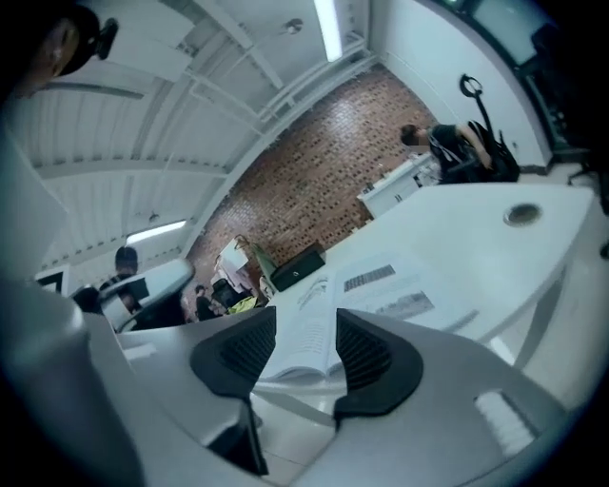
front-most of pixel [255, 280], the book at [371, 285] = the book at [371, 285]
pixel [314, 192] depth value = 217 centimeters
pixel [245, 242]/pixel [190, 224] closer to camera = pixel [245, 242]
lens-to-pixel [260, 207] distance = 249 centimeters
